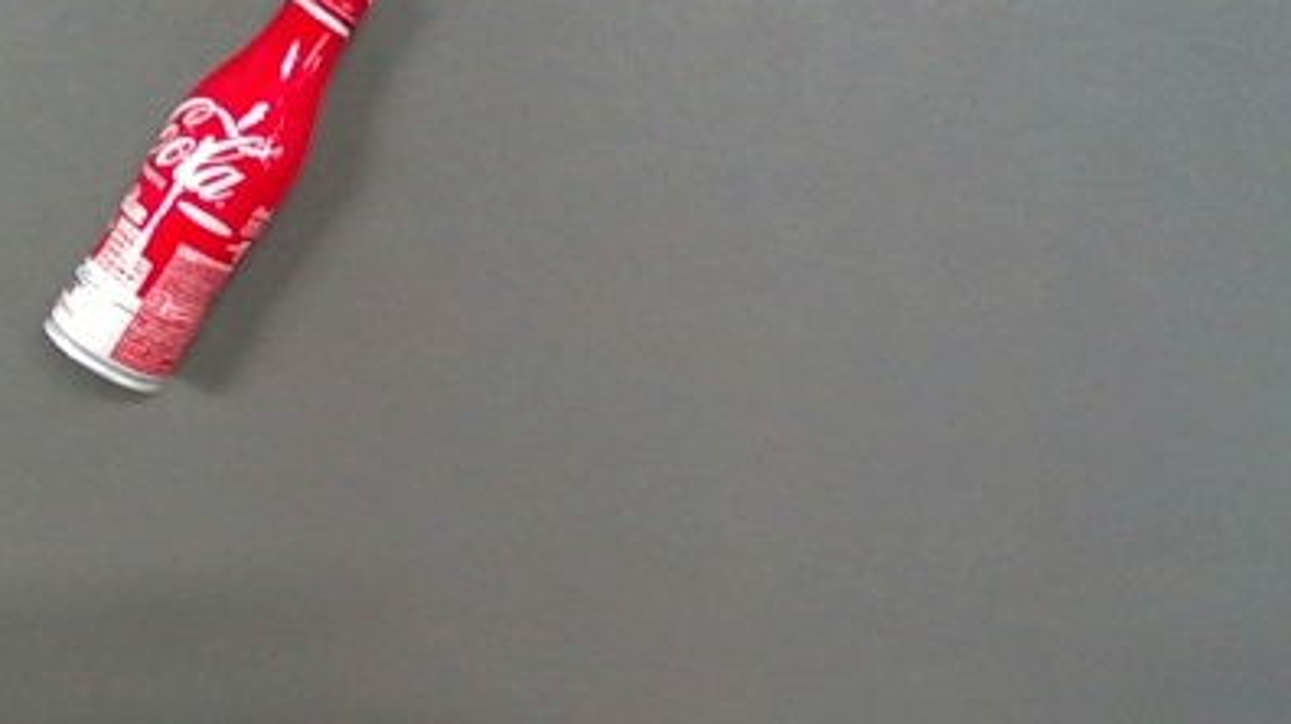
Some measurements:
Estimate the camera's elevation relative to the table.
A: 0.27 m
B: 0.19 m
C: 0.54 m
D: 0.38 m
C
